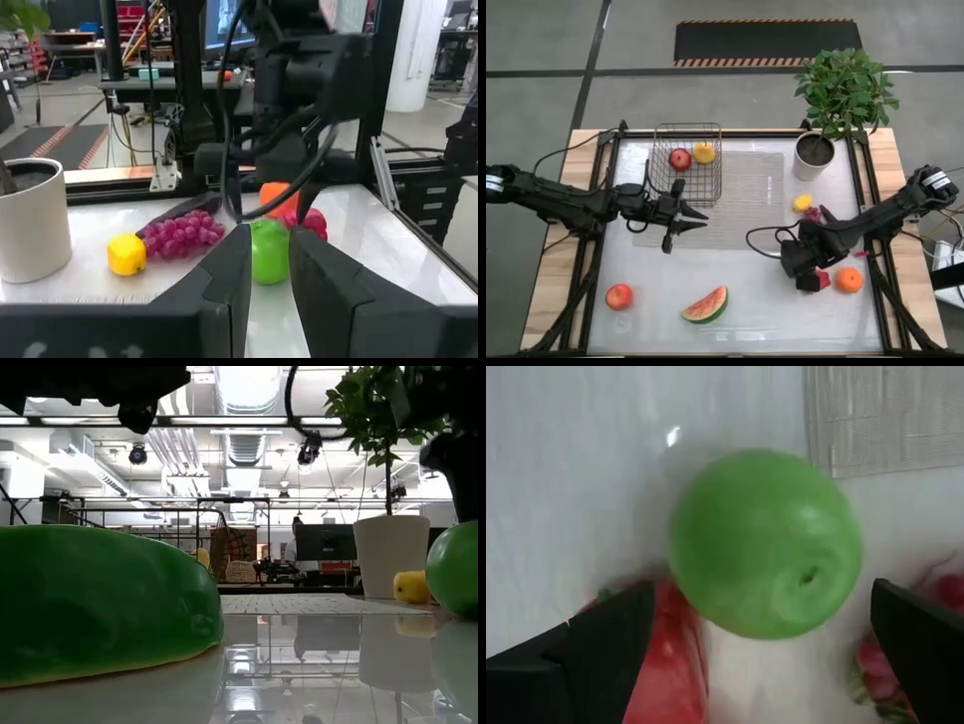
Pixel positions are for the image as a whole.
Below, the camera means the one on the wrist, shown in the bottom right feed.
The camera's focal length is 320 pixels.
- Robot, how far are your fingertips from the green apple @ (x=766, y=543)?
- 19 mm
